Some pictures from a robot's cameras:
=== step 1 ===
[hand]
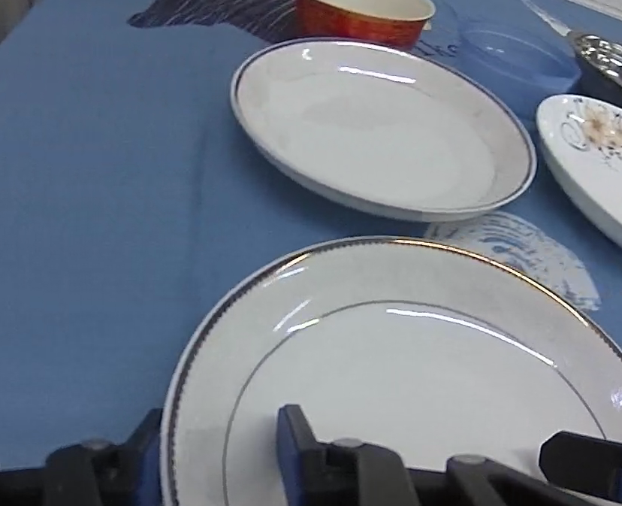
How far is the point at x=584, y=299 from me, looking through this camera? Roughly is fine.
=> 27 cm
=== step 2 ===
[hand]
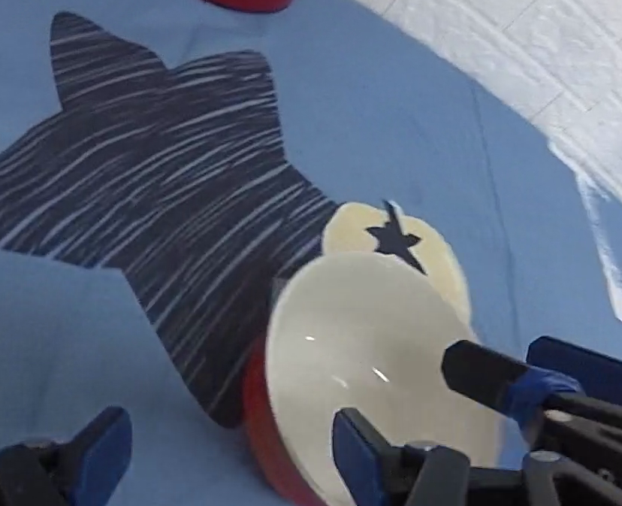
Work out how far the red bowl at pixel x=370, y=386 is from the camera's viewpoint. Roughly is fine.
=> 22 cm
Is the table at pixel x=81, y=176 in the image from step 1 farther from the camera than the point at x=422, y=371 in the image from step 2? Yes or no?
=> yes
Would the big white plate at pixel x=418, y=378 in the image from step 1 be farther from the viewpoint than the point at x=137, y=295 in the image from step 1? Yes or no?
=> no
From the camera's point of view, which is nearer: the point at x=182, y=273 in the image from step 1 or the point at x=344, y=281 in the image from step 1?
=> the point at x=344, y=281 in the image from step 1
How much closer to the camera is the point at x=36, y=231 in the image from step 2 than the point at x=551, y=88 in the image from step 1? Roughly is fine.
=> 17 cm
